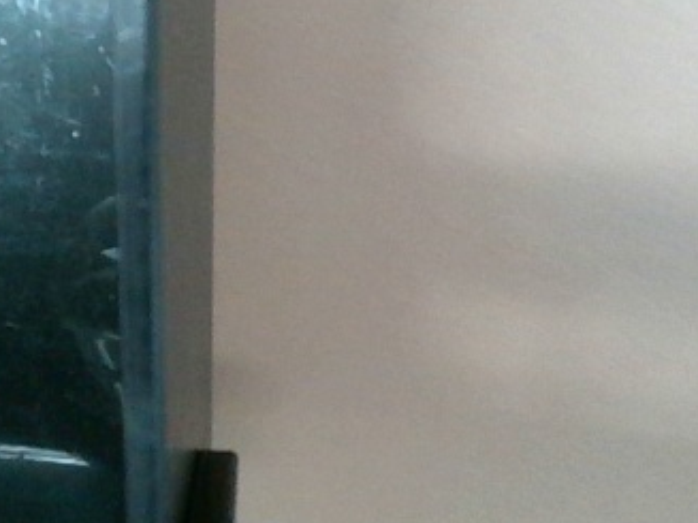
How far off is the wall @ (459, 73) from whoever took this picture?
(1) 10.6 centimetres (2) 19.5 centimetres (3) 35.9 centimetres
2
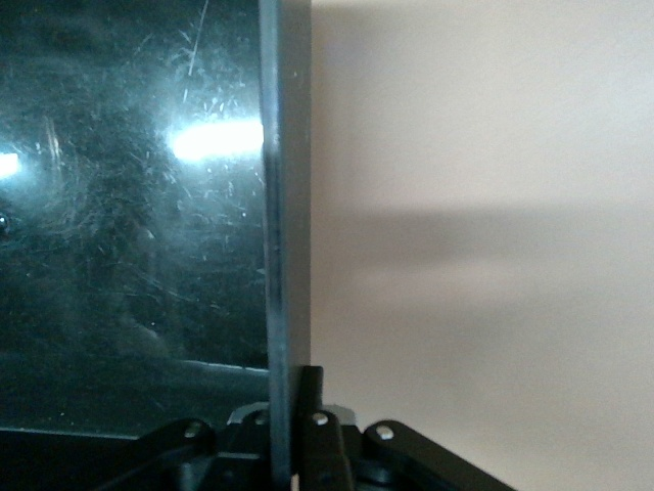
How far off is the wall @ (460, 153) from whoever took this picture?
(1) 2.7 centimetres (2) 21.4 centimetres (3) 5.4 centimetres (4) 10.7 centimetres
2
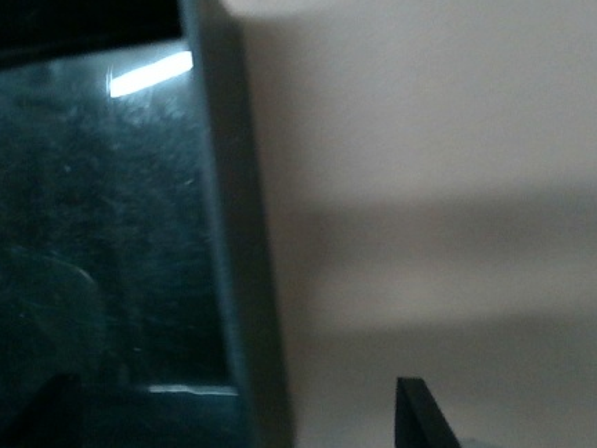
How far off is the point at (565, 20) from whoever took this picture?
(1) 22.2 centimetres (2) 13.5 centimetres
1
